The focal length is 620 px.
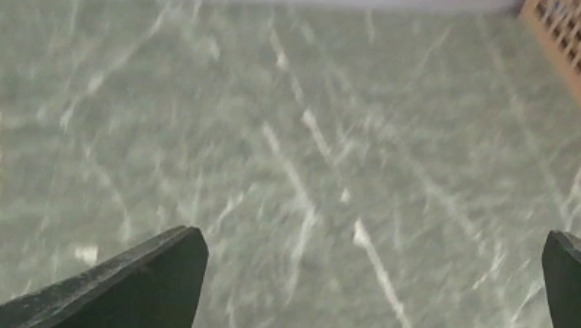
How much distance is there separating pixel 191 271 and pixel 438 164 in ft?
1.308

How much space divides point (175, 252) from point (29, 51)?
413 millimetres

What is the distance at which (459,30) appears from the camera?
68.0cm

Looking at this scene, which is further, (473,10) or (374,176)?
(473,10)

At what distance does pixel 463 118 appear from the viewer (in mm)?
570

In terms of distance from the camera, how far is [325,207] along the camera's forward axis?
45.7cm

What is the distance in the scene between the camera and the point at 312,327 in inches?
15.25

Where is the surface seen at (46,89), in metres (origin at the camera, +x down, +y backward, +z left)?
(-0.053, -0.477, 0.170)

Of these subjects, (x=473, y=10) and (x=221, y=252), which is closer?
(x=221, y=252)

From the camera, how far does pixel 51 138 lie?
44.6 centimetres

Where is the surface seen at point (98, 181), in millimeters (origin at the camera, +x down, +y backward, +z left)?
(12, -431, 122)

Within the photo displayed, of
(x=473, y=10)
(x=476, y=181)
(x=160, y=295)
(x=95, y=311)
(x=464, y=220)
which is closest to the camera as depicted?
(x=95, y=311)

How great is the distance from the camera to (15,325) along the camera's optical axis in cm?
9.4

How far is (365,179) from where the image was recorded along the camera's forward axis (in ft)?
1.597

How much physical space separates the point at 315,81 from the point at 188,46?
4.34 inches

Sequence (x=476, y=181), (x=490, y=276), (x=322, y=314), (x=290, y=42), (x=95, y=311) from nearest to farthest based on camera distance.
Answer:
(x=95, y=311), (x=322, y=314), (x=490, y=276), (x=476, y=181), (x=290, y=42)

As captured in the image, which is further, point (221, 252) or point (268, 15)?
point (268, 15)

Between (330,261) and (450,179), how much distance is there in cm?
14.5

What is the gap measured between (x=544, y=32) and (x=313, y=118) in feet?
1.174

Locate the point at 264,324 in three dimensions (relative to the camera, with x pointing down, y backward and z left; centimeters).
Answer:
(9.7, -38.3, 1.4)

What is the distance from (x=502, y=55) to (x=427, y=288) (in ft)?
1.143

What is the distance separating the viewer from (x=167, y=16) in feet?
1.869

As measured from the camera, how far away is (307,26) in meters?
0.612
